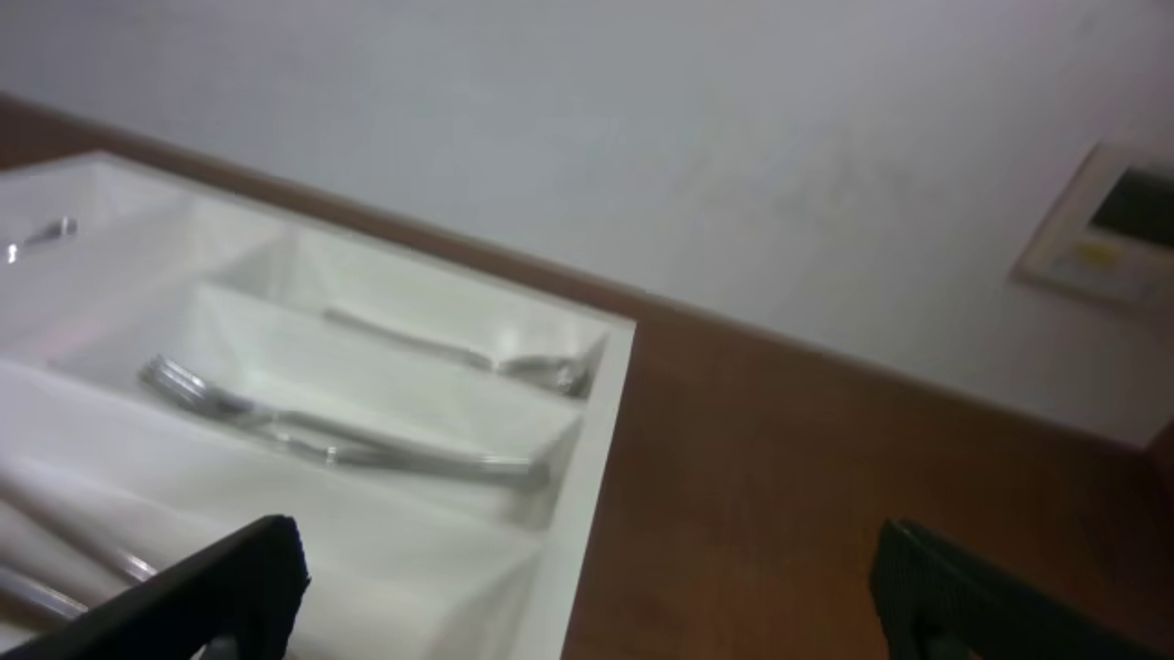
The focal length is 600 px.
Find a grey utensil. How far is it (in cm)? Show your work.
Position in the image: (389, 451)
Edges: (144, 382), (530, 489)
Size in the image = sqrt((530 - 144)**2 + (489 - 382)**2) = 401 px
Physical size ~ 22.0 cm
Depth = focal length * physical size / size in the image = 600 * 22.0 / 401 = 32.9 cm
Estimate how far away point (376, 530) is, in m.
0.258
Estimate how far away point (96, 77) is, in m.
0.620
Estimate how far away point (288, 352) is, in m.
0.357
